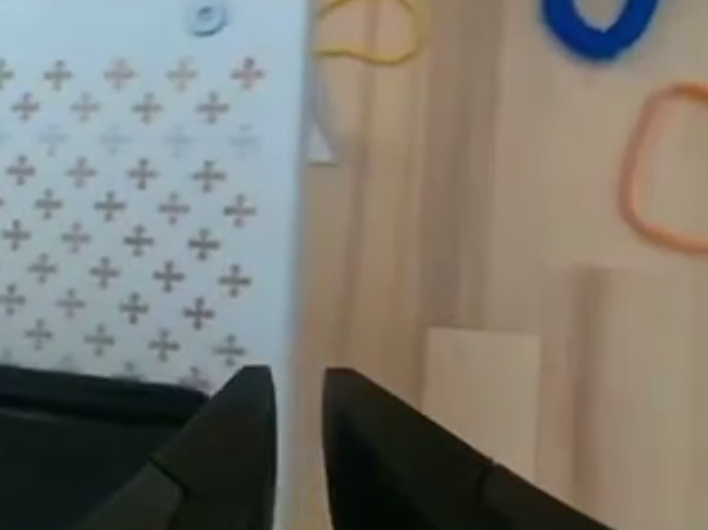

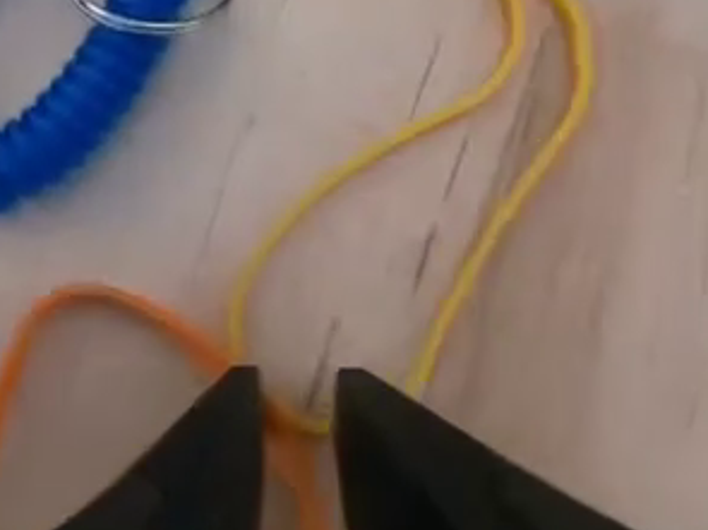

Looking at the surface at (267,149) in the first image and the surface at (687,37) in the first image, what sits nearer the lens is the surface at (267,149) in the first image.
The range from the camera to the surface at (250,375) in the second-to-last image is 0.10 metres.
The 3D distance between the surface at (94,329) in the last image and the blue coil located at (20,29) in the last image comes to 0.05 metres.
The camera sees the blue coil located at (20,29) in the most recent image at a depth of 0.11 metres.
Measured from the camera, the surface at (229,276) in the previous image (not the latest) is 0.18 metres away.
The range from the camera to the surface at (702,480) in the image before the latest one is 0.30 metres.
